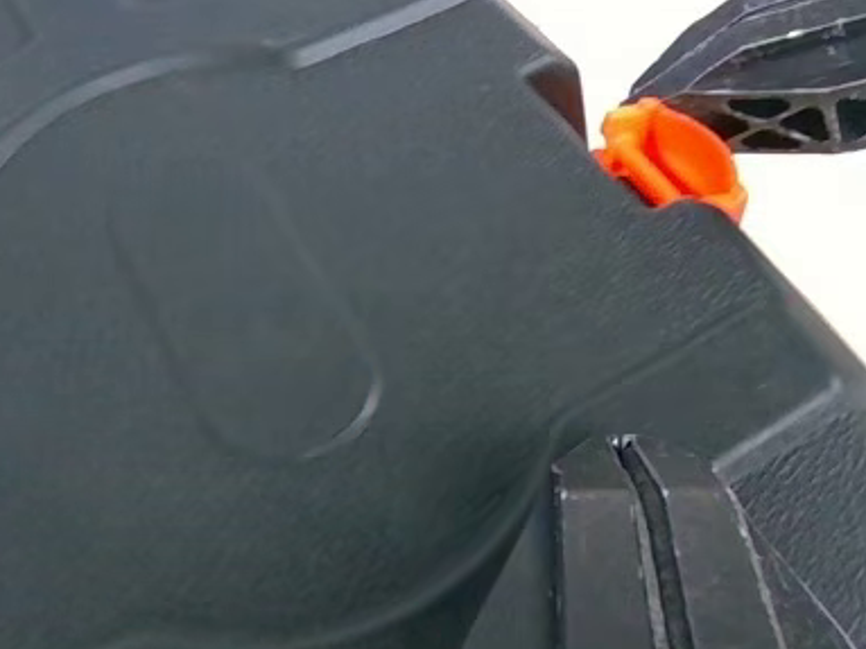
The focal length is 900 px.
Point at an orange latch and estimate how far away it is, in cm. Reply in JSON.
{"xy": [668, 159], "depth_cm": 13.9}
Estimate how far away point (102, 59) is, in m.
0.150
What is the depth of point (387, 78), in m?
0.143
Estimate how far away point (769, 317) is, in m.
0.119
